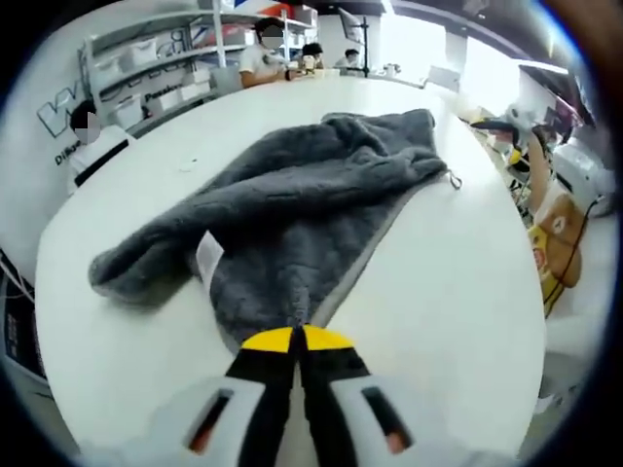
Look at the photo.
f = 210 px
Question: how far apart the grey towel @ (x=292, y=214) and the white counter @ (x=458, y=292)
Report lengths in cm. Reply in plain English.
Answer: Looks like 17 centimeters.

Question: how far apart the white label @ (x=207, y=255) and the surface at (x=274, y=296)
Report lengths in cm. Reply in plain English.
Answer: Looks like 6 centimeters.

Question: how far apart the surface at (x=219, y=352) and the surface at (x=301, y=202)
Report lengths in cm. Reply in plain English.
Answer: Looks like 15 centimeters.

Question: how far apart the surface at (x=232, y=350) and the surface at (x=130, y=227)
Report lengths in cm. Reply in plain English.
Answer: Looks like 24 centimeters.

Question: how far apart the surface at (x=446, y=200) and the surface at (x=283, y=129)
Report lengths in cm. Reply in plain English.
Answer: Looks like 25 centimeters.

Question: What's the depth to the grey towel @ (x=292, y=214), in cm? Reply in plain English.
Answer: The depth is 19 centimeters.

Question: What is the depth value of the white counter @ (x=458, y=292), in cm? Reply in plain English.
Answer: About 14 centimeters.

